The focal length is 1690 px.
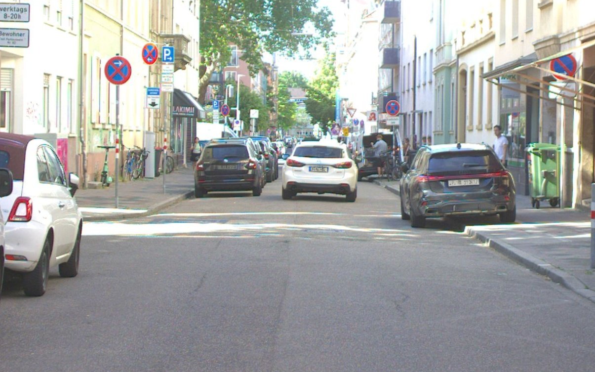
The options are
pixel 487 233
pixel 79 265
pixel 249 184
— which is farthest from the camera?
pixel 249 184

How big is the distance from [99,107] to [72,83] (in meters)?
4.35

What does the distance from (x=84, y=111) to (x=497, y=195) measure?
18154mm

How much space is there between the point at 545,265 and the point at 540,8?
74.6ft

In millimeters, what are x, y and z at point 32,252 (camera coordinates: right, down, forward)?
(-2396, 593, 15362)

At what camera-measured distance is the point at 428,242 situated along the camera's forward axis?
2539 cm

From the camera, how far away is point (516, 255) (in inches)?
915

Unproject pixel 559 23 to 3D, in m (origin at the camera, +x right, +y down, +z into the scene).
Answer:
(6.01, -3.68, 38.65)

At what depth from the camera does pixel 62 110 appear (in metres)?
40.7

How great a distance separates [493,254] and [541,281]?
14.8 ft

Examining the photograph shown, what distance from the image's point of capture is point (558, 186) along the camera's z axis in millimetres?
34906

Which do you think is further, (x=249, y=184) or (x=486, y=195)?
(x=249, y=184)

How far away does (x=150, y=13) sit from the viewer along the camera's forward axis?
195 feet

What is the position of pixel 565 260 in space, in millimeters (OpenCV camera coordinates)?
(3302, 913, 20808)

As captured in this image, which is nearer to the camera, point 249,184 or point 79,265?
point 79,265

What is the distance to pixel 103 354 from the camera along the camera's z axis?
1187 cm

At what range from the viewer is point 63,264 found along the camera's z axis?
16526mm

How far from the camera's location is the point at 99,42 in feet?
150

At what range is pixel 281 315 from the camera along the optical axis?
14309mm

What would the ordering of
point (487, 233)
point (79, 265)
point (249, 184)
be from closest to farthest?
point (79, 265), point (487, 233), point (249, 184)

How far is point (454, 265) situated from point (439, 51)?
5965 cm

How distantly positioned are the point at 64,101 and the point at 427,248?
61.4 feet

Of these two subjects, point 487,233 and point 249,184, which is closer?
point 487,233
